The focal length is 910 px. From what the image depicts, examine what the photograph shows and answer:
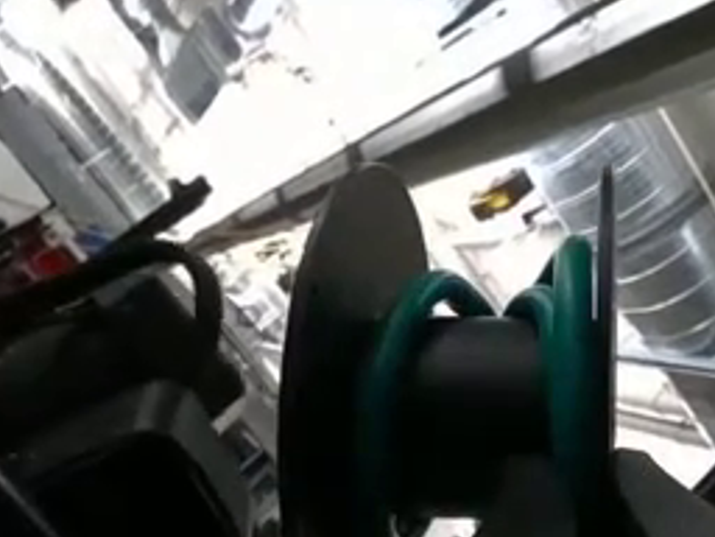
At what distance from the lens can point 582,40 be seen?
68.14 inches

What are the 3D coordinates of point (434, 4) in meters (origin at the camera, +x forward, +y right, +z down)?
(2.773, 0.240, -0.789)

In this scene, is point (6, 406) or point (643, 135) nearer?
point (6, 406)

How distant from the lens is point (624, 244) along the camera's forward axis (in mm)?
2806

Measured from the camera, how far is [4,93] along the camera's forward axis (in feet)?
17.532

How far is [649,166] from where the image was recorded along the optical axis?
2.691 meters

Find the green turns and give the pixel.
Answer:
(568, 370)

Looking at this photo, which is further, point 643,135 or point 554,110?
point 643,135

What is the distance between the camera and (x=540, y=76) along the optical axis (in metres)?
1.890

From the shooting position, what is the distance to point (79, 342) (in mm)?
283

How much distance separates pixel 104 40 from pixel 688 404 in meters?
3.978

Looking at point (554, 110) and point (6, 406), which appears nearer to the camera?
point (6, 406)

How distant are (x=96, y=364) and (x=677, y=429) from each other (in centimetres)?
349.6

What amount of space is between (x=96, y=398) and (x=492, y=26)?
2.552 m

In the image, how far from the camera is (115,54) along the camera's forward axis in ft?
18.197

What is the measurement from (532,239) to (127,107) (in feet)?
9.217

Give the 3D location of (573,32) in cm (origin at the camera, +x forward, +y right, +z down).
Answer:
(176.6, 42.7, -46.2)

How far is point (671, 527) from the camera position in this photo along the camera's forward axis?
7.6 centimetres
